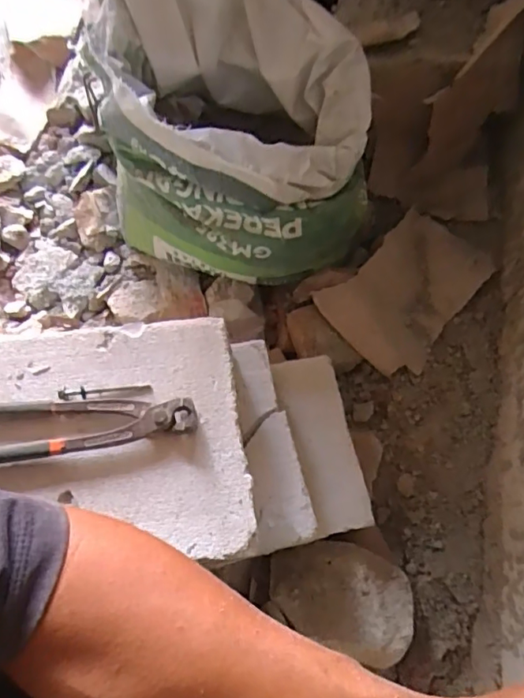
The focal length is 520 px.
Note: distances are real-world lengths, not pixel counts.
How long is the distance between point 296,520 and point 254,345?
0.175m

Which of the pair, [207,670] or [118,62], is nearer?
[207,670]

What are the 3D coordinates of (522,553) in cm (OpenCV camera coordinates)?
(26.4, 20.7, 51.8)

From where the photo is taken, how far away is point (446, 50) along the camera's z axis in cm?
68.7

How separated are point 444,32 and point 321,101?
0.262 metres

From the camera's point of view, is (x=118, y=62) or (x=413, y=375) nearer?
(x=118, y=62)

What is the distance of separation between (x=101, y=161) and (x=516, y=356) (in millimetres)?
618

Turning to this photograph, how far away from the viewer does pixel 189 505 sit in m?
0.403

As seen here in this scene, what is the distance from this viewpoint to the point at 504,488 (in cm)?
58.3

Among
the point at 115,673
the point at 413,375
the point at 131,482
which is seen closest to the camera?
the point at 115,673

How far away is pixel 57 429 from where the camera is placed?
0.425 m

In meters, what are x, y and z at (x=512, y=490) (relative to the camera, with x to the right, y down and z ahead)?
(0.272, 0.155, 0.560)

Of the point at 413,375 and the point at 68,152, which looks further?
the point at 68,152

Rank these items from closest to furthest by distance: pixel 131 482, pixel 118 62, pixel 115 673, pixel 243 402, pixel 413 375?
pixel 115 673 → pixel 131 482 → pixel 243 402 → pixel 118 62 → pixel 413 375

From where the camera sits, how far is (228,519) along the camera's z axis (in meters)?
0.398

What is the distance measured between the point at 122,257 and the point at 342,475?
0.429 meters

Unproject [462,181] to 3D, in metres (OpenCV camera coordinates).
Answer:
(0.286, -0.237, 0.764)

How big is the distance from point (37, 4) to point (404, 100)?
711 millimetres

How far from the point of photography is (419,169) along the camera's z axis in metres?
0.740

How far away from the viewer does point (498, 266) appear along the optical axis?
0.683 m

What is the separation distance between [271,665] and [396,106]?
67.6 cm

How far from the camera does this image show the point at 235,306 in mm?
682

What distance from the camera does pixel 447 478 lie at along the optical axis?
0.637 meters
